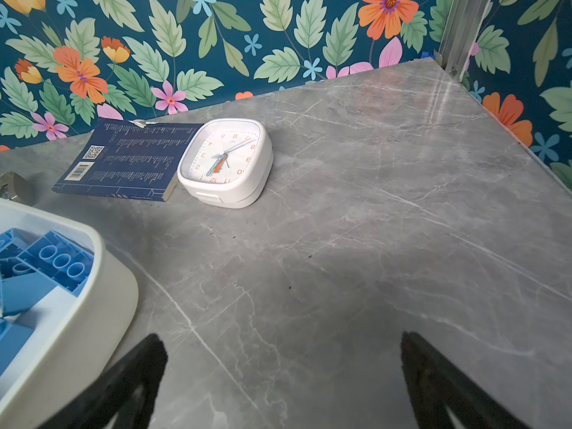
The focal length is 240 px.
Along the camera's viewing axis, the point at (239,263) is 220 mm out.
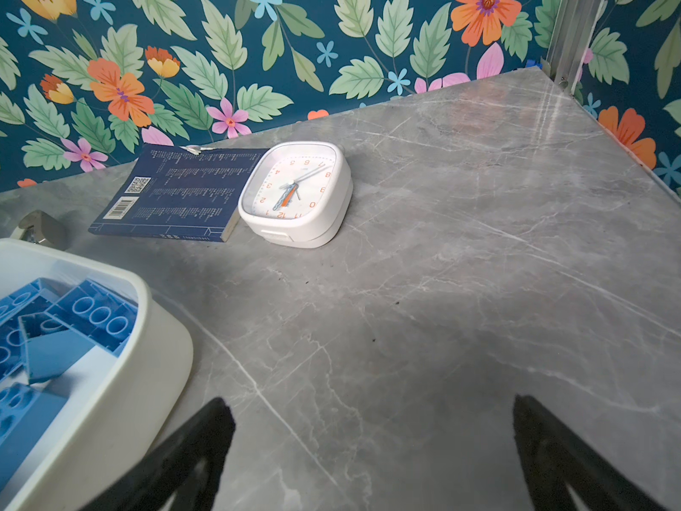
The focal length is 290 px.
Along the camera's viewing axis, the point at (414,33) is 350 mm out.
